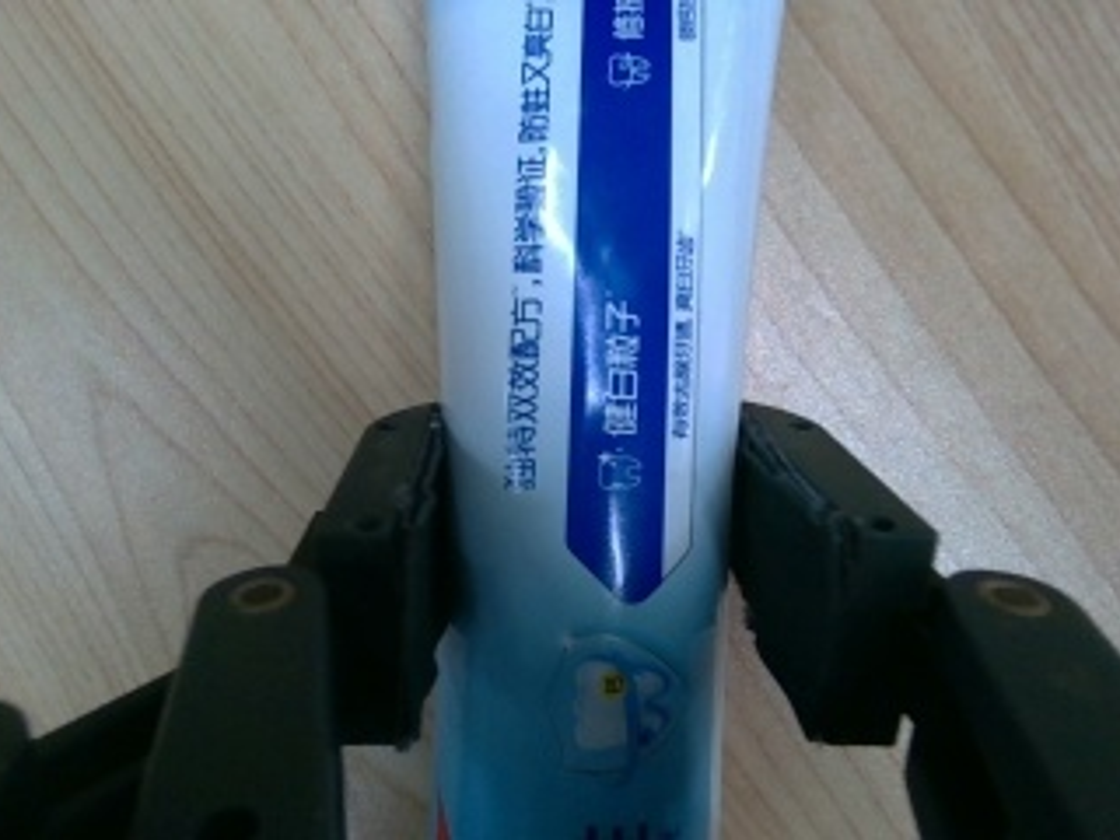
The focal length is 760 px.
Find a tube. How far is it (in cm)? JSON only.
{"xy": [600, 96], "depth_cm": 7.6}
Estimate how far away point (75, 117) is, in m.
0.12
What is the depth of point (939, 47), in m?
0.11
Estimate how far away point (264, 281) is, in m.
0.12
